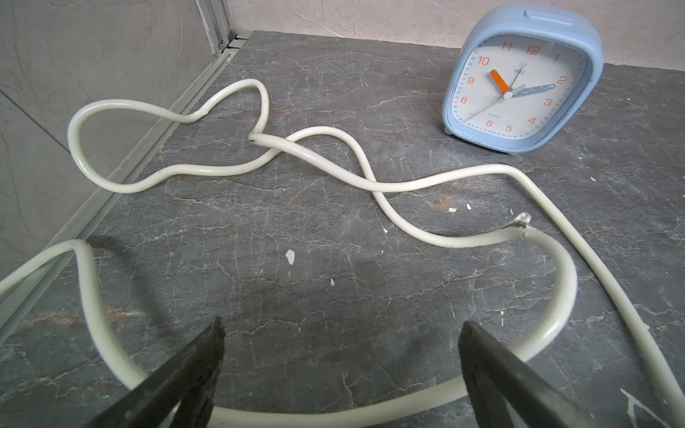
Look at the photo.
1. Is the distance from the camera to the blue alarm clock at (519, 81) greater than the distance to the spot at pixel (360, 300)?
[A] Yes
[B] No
A
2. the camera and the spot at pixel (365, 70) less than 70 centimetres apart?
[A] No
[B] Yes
B
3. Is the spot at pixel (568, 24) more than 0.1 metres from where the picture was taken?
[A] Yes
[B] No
A
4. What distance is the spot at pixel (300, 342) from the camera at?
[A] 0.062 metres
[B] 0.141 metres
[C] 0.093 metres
B
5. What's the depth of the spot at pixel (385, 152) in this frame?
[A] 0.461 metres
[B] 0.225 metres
B
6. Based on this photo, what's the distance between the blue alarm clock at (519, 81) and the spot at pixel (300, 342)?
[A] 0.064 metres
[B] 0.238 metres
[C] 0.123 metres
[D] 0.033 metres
B
